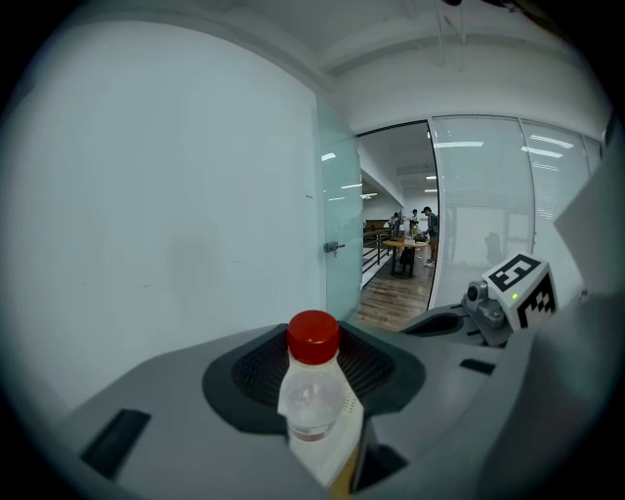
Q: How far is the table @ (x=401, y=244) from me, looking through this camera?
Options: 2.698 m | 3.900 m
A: 2.698 m
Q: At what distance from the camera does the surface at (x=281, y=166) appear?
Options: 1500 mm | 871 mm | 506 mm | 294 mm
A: 871 mm
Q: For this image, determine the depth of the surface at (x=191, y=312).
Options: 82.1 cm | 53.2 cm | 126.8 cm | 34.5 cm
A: 53.2 cm
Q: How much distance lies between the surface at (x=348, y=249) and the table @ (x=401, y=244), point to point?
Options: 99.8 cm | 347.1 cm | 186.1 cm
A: 186.1 cm
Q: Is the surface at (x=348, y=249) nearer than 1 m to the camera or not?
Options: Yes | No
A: No
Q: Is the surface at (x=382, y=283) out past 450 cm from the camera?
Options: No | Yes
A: No
